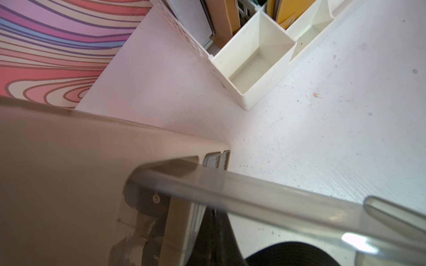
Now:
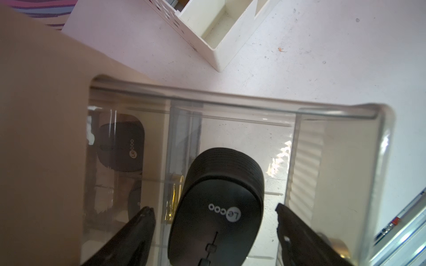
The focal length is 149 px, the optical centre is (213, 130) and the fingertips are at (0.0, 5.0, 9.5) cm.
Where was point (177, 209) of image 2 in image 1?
out of view
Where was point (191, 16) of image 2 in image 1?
[224, 60]
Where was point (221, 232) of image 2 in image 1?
out of view
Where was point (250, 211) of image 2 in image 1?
out of view
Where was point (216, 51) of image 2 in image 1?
[245, 95]
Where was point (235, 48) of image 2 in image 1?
[265, 90]
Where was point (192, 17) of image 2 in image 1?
[224, 60]
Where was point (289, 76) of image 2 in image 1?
[325, 124]
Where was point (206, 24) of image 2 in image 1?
[237, 65]
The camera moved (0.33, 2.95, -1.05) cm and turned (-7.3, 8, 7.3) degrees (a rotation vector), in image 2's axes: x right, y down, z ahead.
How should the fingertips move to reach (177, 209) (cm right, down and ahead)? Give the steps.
Same point in image 1: out of view, so can't triangulate
Depth ≈ 10.1 cm
Right of the camera ≈ -2.5 cm
Down from the camera ≈ 5.0 cm
From the fingertips = (right, down, depth) − fingertips = (-2.5, 5.0, 10.1) − (0.0, 5.0, 9.5) = (-2.5, 0.0, 0.6) cm
Would closing now pinch that exact spot? maybe
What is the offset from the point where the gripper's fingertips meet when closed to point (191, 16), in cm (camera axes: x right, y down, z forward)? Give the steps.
Same point in image 1: (224, 60)
Lens distortion: small, but non-square pixels can throw off triangulation
Depth ≈ 20.7 cm
Right of the camera ≈ -3.0 cm
Down from the camera ≈ -14.9 cm
From the fingertips = (right, down, depth) − fingertips = (-3.0, -14.9, 20.7) − (0.0, 5.0, 9.5) = (-3.0, -19.9, 11.2) cm
Would closing now pinch that exact spot? no
